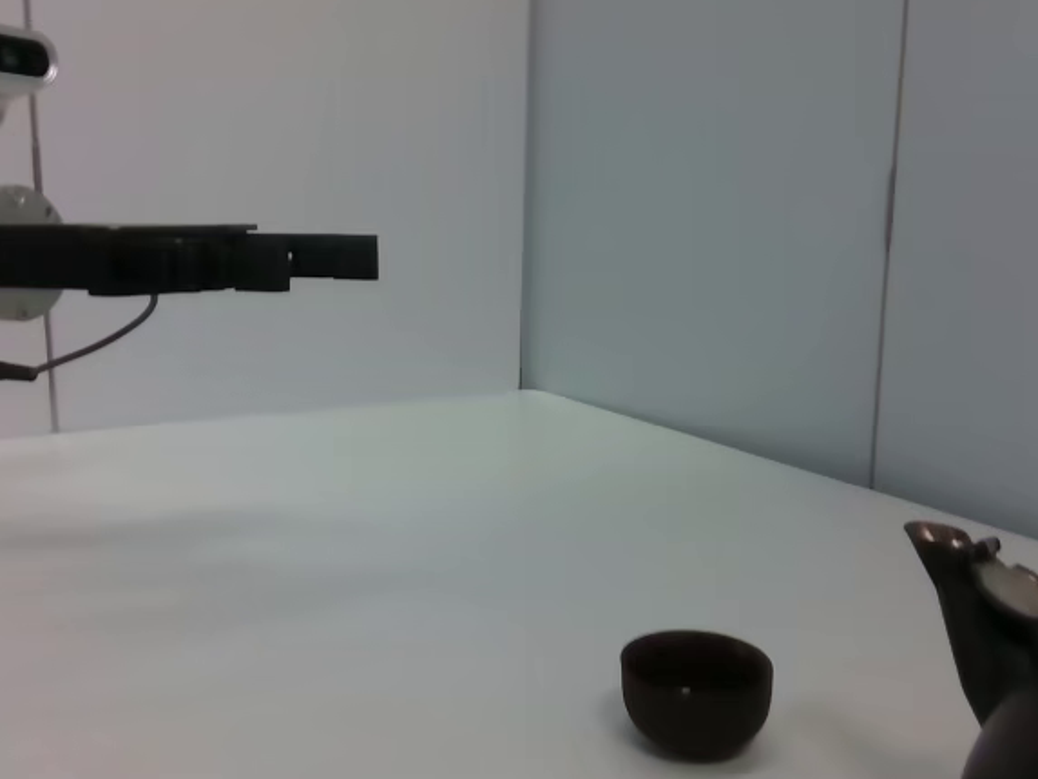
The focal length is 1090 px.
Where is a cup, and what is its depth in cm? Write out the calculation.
Location: (694, 691)
Edges: (622, 697), (770, 697)
Size in pixels = 770 − 622 = 148 px
Real size ≈ 4.9 cm
Distance = focal length × real size ÷ size in pixels = 1090 × 4.9 ÷ 148 = 36.1 cm
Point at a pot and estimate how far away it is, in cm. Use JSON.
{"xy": [1015, 687], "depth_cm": 29.4}
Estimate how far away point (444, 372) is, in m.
0.964
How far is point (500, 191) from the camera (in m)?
0.958
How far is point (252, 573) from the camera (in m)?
0.528
